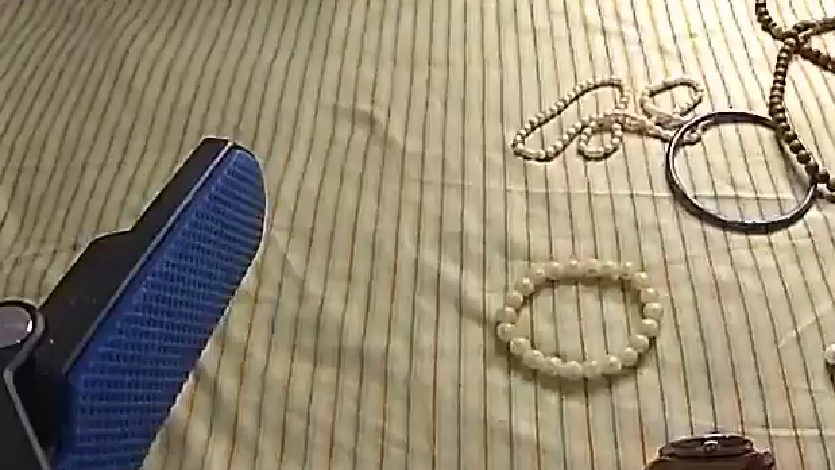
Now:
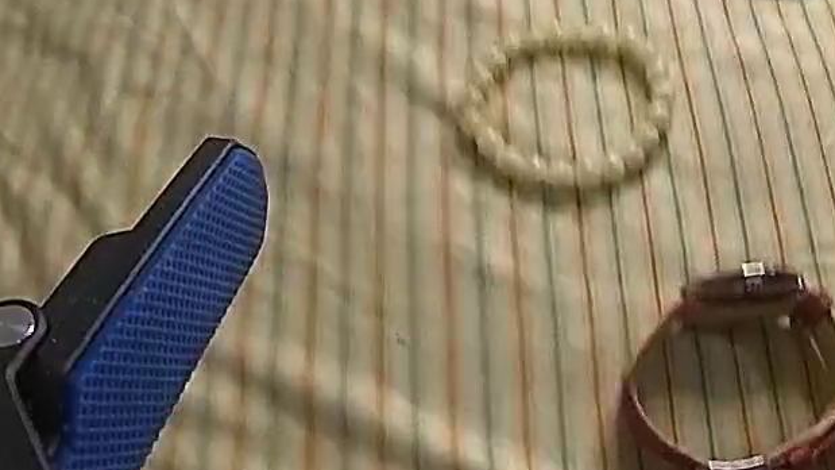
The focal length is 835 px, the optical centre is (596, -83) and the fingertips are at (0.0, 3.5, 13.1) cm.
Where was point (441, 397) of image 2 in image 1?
out of view
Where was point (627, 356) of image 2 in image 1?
out of view
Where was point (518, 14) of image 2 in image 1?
[544, 250]
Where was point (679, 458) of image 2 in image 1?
out of view
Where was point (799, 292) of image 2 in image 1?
[749, 452]
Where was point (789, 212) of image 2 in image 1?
[750, 397]
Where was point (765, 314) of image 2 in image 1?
out of view
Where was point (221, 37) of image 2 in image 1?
[312, 259]
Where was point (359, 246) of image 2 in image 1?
[418, 416]
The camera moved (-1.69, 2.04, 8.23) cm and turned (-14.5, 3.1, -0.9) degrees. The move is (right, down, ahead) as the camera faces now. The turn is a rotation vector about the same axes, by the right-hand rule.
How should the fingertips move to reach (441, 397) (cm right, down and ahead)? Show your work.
Match in image 1: out of view, so can't triangulate
Depth ≈ 18.1 cm
Right of the camera ≈ -3.9 cm
Down from the camera ≈ 12.0 cm
Offset = (right, down, depth) - fingertips = (-3.9, 12.0, 18.1) - (0.0, 3.5, 13.1) = (-3.9, 8.5, 5.0) cm
Between the fingers? no
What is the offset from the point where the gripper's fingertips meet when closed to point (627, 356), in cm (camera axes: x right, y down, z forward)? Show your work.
Match in image 1: out of view, so can't triangulate
Depth ≈ 19.3 cm
Right of the camera ≈ 0.8 cm
Down from the camera ≈ 11.3 cm
Offset = (right, down, depth) - fingertips = (0.8, 11.3, 19.3) - (0.0, 3.5, 13.1) = (0.8, 7.8, 6.2) cm
Between the fingers? no
